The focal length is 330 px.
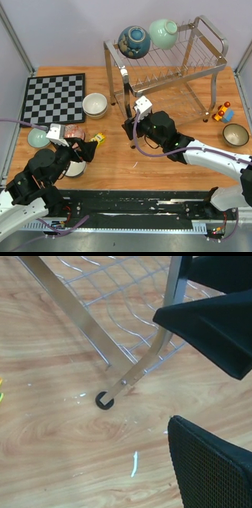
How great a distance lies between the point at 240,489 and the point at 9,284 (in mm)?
432

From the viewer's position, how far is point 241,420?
54.5cm

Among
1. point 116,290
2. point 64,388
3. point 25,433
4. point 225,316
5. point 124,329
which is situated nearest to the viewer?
point 225,316

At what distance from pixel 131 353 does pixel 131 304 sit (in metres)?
0.099

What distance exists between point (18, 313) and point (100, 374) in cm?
13.8

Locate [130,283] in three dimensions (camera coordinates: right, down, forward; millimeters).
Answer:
(6, -168, 571)

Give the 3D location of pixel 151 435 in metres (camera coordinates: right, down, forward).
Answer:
(0.031, 0.070, 0.445)

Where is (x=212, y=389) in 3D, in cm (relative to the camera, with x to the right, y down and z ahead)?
(13.2, 1.2, 54.6)

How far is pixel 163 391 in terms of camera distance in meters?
0.492

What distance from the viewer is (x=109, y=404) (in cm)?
42.7

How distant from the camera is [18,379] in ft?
1.258

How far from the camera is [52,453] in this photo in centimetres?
36.4

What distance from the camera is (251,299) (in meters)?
0.220

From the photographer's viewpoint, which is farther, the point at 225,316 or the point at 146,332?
the point at 146,332

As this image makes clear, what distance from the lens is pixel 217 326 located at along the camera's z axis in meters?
0.247

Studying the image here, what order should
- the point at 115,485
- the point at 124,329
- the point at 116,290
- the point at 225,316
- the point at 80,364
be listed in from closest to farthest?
the point at 225,316
the point at 115,485
the point at 80,364
the point at 124,329
the point at 116,290

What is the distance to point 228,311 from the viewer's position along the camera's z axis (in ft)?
0.775

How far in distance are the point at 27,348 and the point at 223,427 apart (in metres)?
0.308

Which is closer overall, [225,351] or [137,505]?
[225,351]

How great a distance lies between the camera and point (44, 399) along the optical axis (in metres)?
0.390

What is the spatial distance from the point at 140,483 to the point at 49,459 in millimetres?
115

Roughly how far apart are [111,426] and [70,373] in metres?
0.086

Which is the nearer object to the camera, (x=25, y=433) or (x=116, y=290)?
(x=25, y=433)
